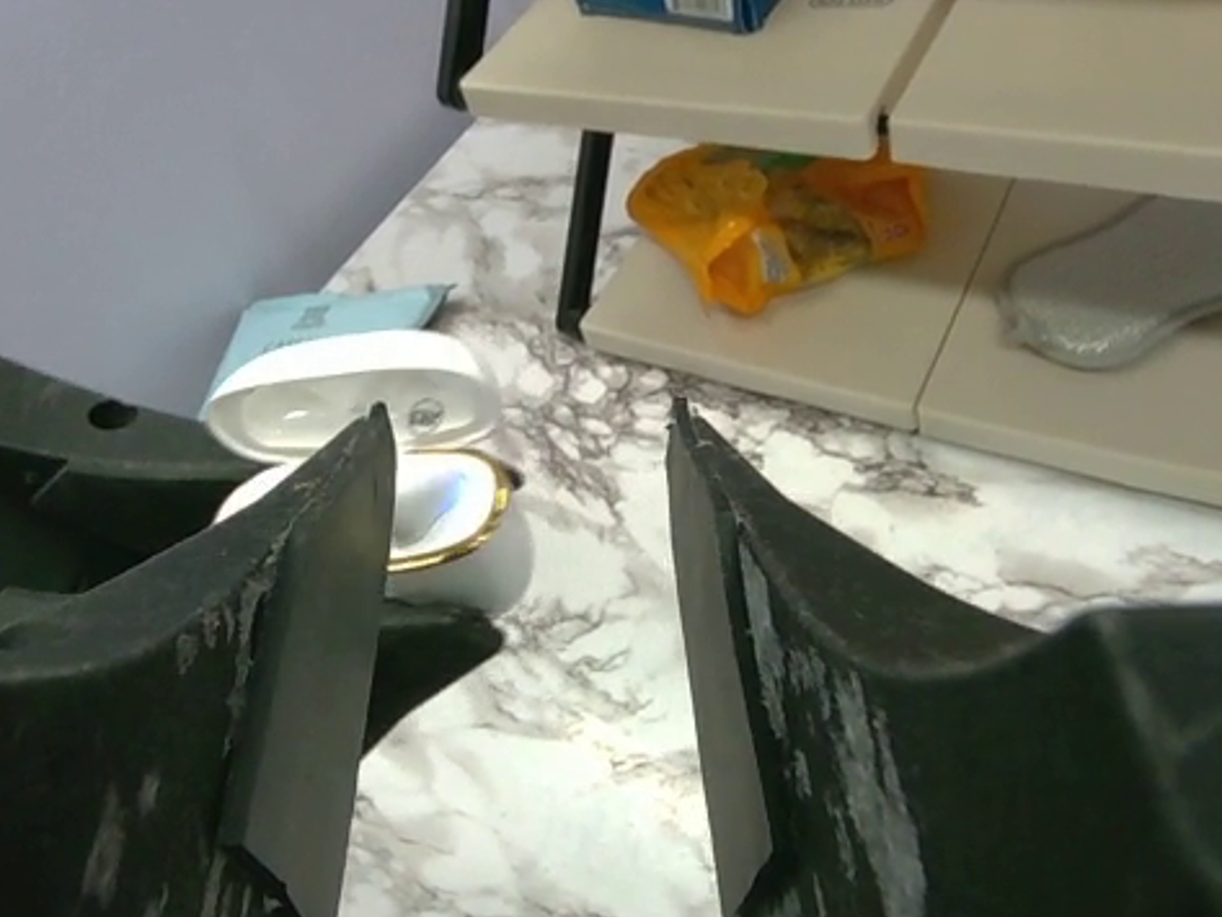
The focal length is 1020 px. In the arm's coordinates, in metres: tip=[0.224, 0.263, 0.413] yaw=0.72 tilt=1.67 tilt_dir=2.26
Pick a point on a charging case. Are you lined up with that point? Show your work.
Charging case: pixel (295, 393)
Going straight down, the gripper lands at: (751, 818)
Gap right in the image ~ -0.043 m
Gap up in the image ~ 0.022 m
Image right, in the arm's axes = (cos(yaw), sin(yaw)) = (cos(0.72), sin(0.72)) = (0.752, 0.659)
Image up, in the arm's axes = (-sin(yaw), cos(yaw)) = (-0.659, 0.752)
Move = gap right * image right + gap up * image up = -0.043 * (0.752, 0.659) + 0.022 * (-0.659, 0.752) = (-0.047, -0.012) m
New position = tip + move = (0.224, 0.263) + (-0.047, -0.012) = (0.177, 0.251) m
Length of the move = sqrt((-0.047)**2 + (-0.012)**2) = 0.049 m
Lined up (within 0.02 m)? 0.049 >= 0.02, so no
